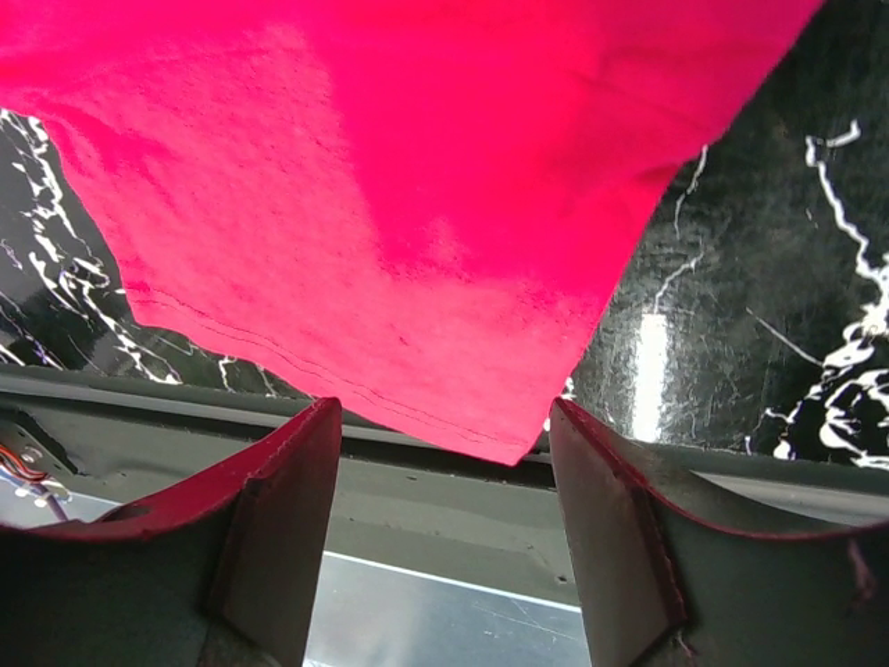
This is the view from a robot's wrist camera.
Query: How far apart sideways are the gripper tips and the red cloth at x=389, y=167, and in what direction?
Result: left 1.6 cm
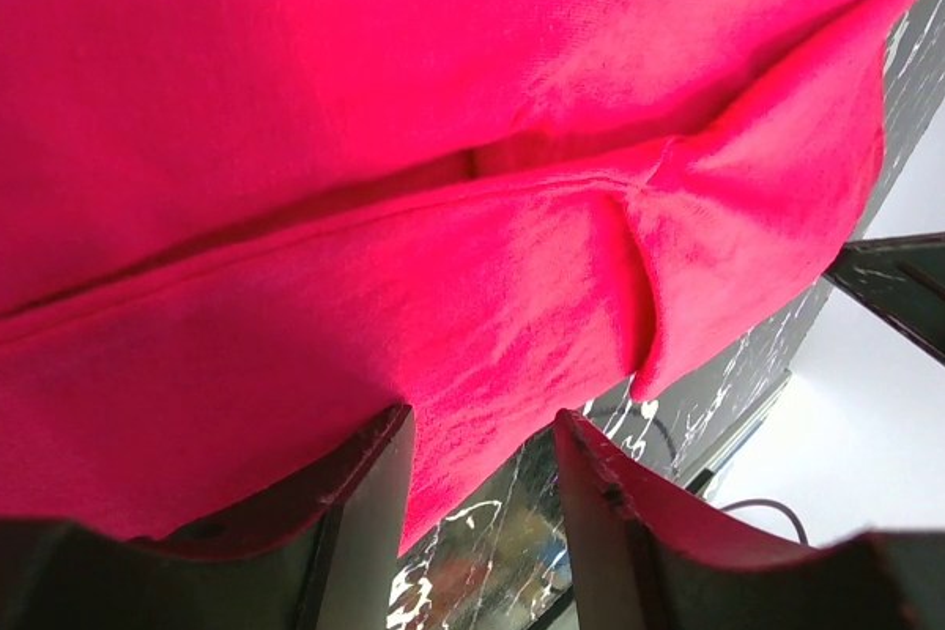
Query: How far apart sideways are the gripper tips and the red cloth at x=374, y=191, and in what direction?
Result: left 1.7 cm
